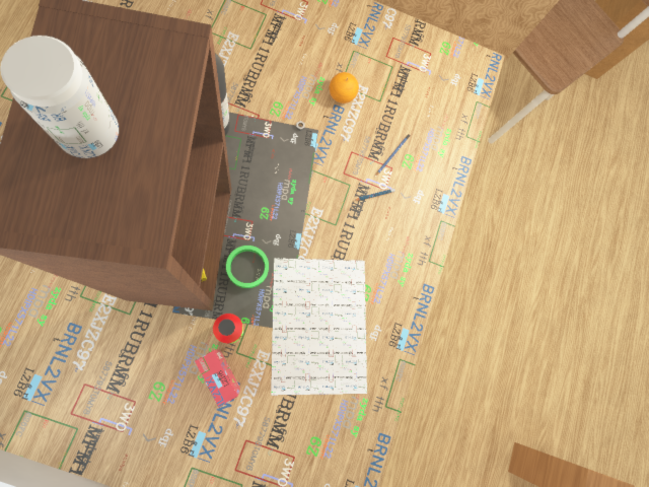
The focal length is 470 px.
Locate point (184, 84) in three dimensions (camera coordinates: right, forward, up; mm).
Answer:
(-153, 516, 173)

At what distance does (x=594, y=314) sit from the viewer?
2.020 m

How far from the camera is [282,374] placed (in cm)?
102.4

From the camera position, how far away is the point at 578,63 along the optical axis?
1.714 meters

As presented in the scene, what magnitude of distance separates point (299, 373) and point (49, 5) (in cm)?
78.7

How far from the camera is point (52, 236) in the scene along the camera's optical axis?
1.516ft

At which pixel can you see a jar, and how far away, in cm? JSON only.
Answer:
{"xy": [60, 95], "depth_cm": 37.4}

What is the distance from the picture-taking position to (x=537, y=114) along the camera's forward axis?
2189 mm

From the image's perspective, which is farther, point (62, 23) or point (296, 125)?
point (296, 125)

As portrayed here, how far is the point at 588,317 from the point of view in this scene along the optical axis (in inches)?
79.25

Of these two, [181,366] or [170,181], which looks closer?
[170,181]

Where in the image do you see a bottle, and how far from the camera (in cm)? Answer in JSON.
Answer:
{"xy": [228, 329], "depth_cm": 86.7}

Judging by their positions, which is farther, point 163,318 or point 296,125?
point 296,125

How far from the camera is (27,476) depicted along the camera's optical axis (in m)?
0.845

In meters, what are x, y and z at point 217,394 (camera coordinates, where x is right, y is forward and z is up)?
(-0.189, 0.835, -0.266)

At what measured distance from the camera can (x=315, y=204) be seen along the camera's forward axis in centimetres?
111.8

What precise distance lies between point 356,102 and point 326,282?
46.1 centimetres

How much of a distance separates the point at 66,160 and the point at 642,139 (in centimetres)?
253.4

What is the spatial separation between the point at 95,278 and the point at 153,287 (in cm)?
7.5
